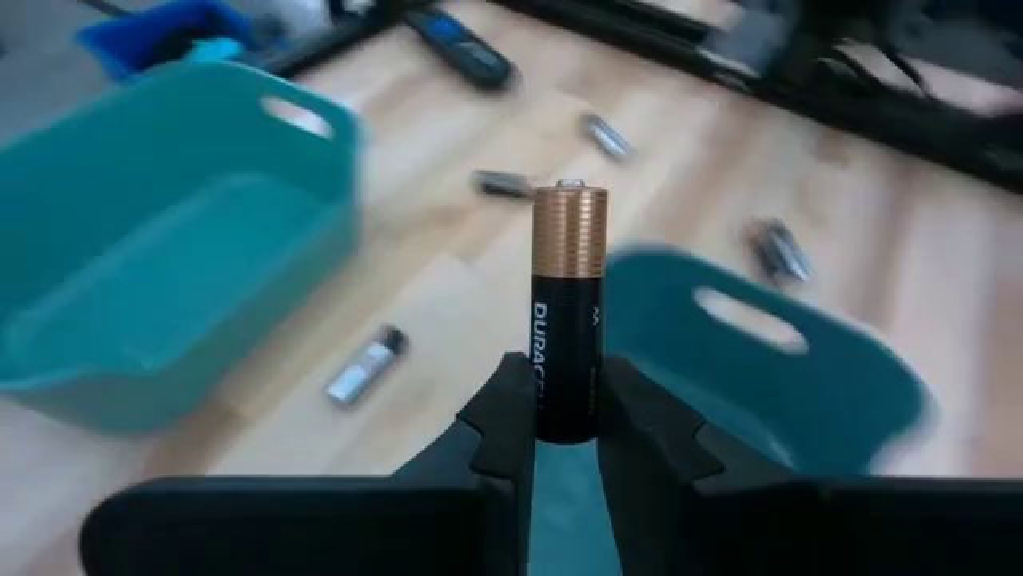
Can u tell how long the black-and-copper battery located at (569, 205) is
I need it in m.
Approximately 0.048 m
Tell me the width of the black-and-copper battery located at (569, 205) in the real world. I need it in m.
Approximately 0.013 m
Which one is closer to the lens, the silver battery located at (386, 349) or the teal bin located at (179, 205), in this image?
The silver battery
